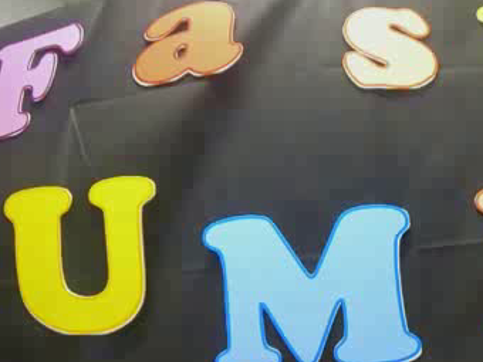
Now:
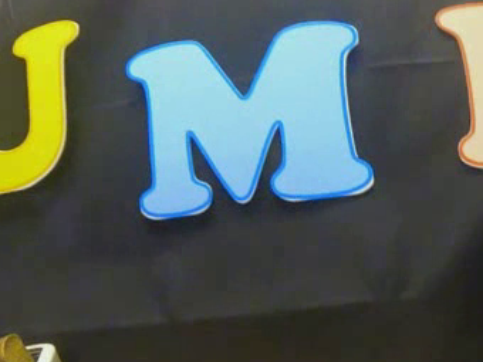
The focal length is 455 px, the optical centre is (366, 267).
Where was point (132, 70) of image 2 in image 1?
[208, 239]
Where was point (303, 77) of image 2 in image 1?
[362, 259]
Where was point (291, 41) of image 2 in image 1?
[352, 224]
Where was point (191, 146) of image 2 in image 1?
[263, 317]
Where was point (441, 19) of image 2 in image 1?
[479, 199]
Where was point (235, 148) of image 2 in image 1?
[303, 320]
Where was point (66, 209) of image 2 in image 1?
[142, 354]
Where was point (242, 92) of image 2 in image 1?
[309, 271]
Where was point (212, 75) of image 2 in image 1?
[282, 253]
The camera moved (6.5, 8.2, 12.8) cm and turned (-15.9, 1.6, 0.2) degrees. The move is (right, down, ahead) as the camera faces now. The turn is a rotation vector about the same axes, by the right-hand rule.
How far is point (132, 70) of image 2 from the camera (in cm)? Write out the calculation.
Match in image 1: (208, 239)
Lens distortion: too large to triangulate
Estimated depth ≈ 58.1 cm
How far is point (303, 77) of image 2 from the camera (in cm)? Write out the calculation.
Match in image 1: (362, 259)
Lens distortion: too large to triangulate
Estimated depth ≈ 61.4 cm
